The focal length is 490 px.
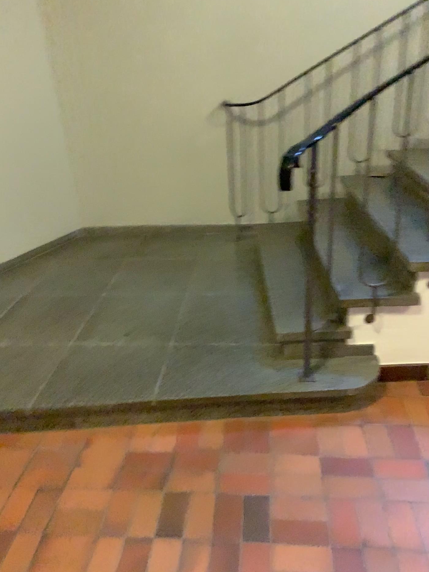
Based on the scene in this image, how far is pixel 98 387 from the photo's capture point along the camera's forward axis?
2.31m

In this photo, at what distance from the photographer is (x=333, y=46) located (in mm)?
3444

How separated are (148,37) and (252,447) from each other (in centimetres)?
294

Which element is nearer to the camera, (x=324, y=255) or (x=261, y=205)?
(x=324, y=255)

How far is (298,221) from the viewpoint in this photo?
3.91 metres

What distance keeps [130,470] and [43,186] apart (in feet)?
8.38

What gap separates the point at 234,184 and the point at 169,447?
2389 mm

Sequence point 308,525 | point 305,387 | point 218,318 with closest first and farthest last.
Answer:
point 308,525
point 305,387
point 218,318

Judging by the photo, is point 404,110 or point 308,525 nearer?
point 308,525

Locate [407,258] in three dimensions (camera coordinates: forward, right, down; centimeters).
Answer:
(227, 89, -13)

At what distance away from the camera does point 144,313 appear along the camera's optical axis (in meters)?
2.89

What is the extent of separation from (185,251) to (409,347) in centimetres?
186

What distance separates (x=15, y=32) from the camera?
133 inches

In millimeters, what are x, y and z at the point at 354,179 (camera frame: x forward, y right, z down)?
(3610, 1029, -782)

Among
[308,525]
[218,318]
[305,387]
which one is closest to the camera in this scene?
[308,525]

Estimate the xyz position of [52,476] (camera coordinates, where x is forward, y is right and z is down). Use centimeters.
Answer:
(203, -67, 78)

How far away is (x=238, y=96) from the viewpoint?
3.65m

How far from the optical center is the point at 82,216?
13.7ft

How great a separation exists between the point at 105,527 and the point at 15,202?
8.48ft

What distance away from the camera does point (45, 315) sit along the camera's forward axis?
9.68ft

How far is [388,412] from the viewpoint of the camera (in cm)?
223

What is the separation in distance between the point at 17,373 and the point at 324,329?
1.51m
